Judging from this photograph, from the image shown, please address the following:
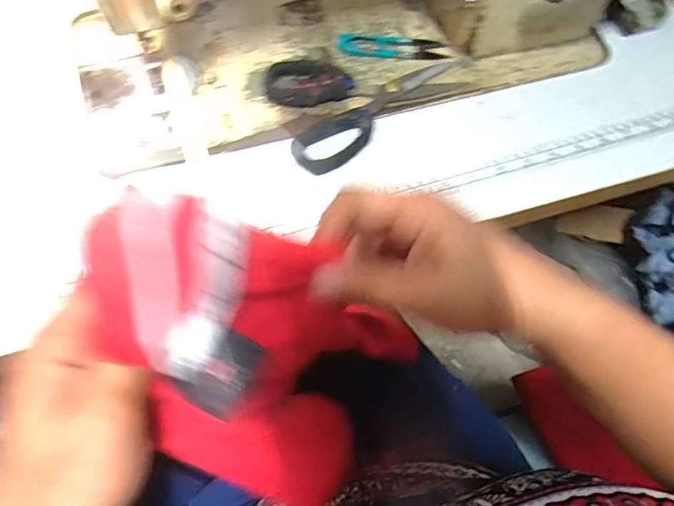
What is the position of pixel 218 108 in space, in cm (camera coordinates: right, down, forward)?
(-10.0, -12.2, 42.2)

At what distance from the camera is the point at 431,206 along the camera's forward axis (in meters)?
0.235

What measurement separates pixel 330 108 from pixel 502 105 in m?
0.270

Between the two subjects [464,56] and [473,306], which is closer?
[473,306]

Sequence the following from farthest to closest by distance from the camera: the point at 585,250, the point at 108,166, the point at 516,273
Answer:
the point at 585,250 > the point at 108,166 > the point at 516,273

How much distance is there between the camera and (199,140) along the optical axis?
408mm

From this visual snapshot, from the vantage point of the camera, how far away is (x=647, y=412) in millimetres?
266

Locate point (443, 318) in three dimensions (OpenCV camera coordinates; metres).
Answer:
(0.053, 0.033, 0.248)

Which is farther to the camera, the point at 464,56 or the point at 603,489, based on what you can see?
the point at 464,56

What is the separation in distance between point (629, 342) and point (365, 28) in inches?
13.94

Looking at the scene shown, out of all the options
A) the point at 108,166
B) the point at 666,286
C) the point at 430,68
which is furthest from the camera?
the point at 666,286

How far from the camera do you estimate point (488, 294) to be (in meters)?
0.236

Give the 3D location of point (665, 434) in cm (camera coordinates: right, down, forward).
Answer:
(17.7, 9.8, 26.8)

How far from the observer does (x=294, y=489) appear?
0.303m

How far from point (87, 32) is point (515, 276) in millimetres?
419

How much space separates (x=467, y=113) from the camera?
627mm

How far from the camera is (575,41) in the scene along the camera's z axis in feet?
1.575

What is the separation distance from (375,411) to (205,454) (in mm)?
772

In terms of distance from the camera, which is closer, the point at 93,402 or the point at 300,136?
the point at 93,402

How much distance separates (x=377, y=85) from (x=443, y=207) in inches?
9.17

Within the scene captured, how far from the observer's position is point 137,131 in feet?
1.342

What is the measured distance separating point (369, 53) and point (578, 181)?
505 mm

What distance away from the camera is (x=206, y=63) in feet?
1.432
